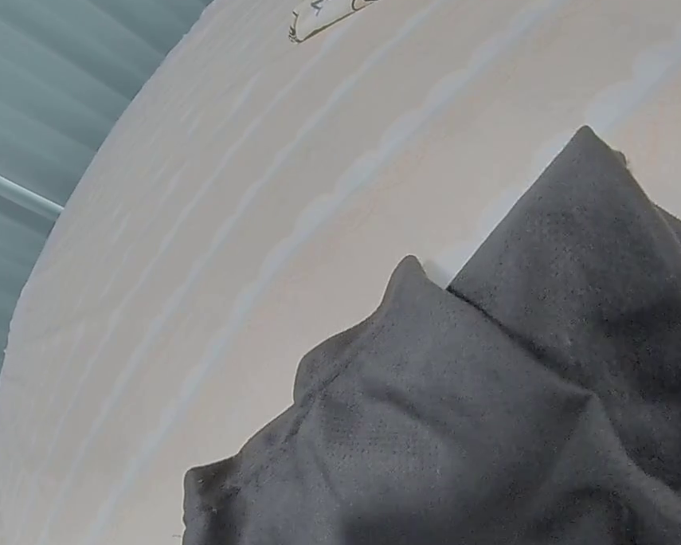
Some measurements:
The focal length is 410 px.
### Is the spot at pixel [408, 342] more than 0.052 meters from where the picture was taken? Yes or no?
Yes

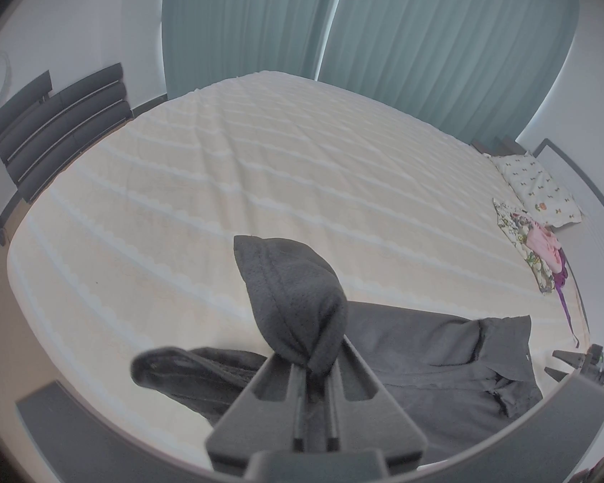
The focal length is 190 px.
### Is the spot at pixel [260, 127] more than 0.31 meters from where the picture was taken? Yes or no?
Yes

